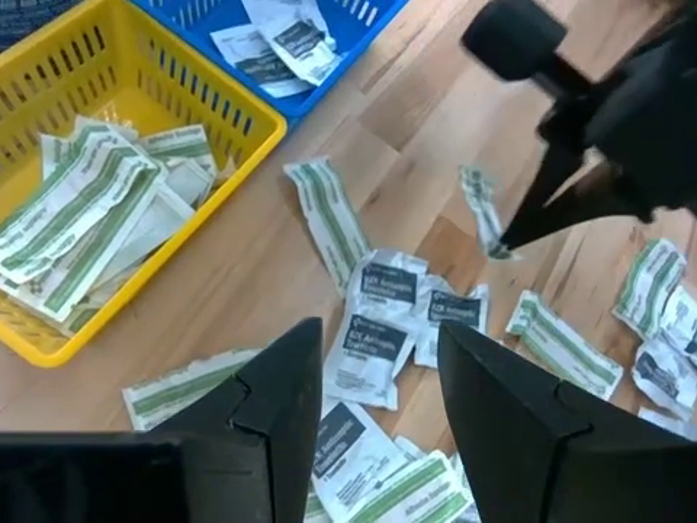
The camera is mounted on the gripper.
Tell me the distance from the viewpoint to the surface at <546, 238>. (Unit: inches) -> 13.1 inches
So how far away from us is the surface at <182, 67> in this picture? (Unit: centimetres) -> 24.0 centimetres
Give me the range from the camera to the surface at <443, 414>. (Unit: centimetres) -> 27.0 centimetres
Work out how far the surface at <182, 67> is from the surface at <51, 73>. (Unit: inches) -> 2.4 inches
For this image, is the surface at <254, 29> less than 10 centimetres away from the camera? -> no
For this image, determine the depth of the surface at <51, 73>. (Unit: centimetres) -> 22.3 centimetres
